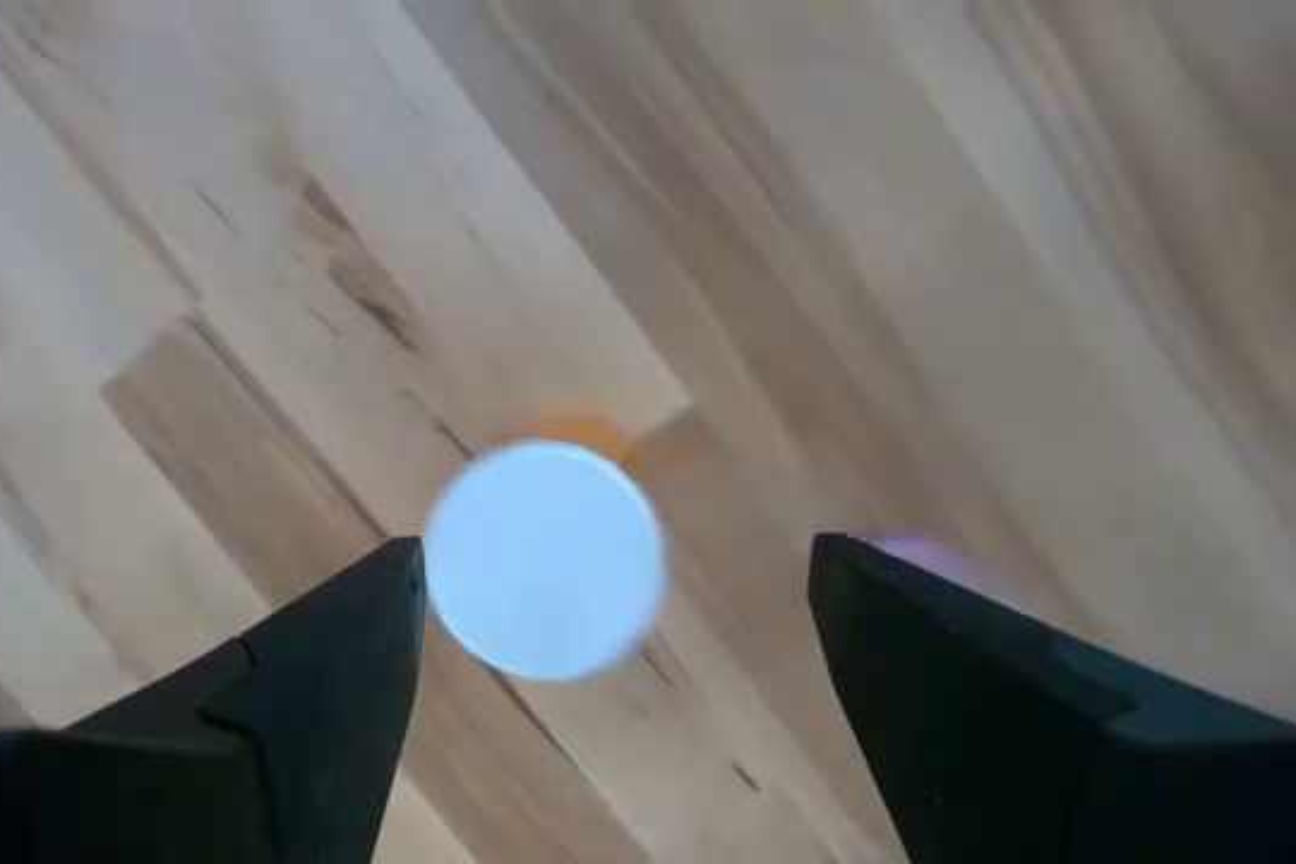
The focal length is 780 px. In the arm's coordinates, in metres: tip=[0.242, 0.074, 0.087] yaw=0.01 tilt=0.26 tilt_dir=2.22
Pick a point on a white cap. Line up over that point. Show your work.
White cap: pixel (543, 543)
Spot straight below the gripper: (639, 528)
Gap right in the picture ≈ -0.016 m
Gap up in the picture ≈ -0.003 m
Picture right, in the arm's axes = (cos(yaw), sin(yaw)) = (cos(0.01), sin(0.01)) = (1.000, 0.010)
Picture up, in the arm's axes = (-sin(yaw), cos(yaw)) = (-0.010, 1.000)
Move = gap right × picture right + gap up × picture up = -0.016 × (1.000, 0.010) + (-0.003) × (-0.010, 1.000) = (-0.016, -0.003) m
Target = tip + move = (0.242, 0.074) + (-0.016, -0.003) = (0.226, 0.071) m
Length of the move = √((-0.016)² + (-0.003)²) = 0.016 m
Already lined up (within 0.02 m)? 0.016 < 0.02, so yes
